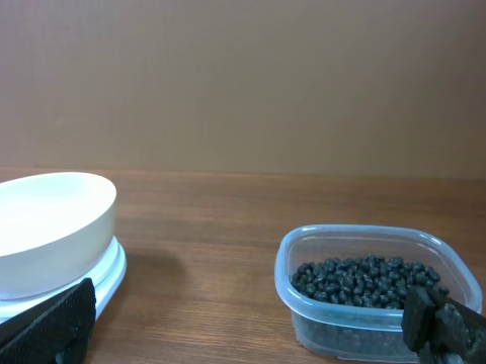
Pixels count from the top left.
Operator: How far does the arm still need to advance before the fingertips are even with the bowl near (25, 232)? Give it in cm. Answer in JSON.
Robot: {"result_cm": 25}
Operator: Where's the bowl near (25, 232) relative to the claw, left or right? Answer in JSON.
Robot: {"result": "left"}
